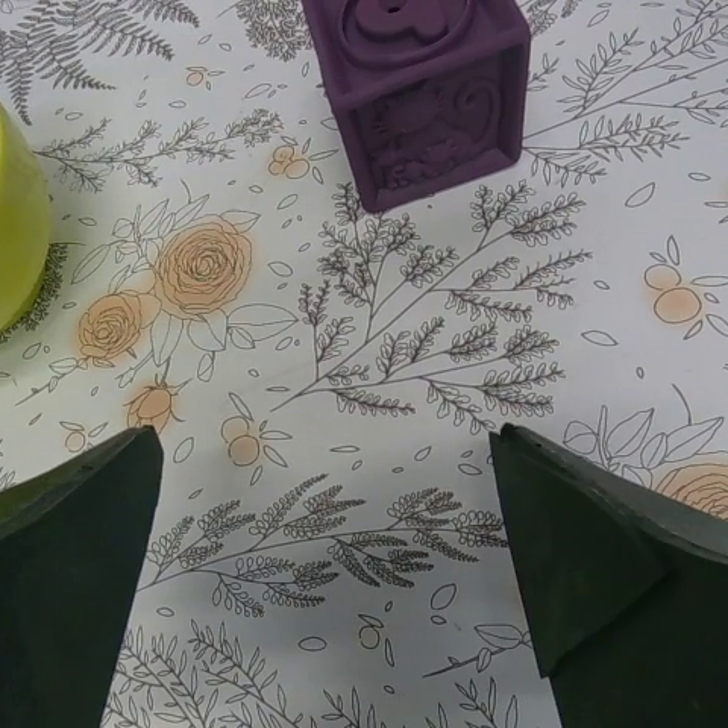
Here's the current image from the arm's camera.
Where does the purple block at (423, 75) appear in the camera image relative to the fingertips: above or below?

above

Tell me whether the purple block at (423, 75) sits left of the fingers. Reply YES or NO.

NO

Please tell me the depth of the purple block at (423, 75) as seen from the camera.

15.4 cm

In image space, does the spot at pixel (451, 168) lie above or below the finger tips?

above

